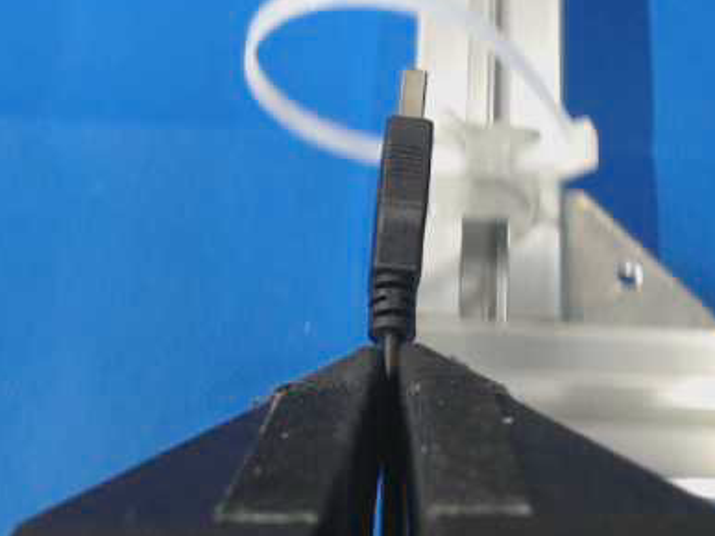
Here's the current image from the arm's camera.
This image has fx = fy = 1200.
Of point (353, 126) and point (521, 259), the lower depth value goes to point (521, 259).
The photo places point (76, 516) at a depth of 82 millimeters.
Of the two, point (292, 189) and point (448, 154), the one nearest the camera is point (448, 154).
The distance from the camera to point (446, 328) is 207 millimeters.
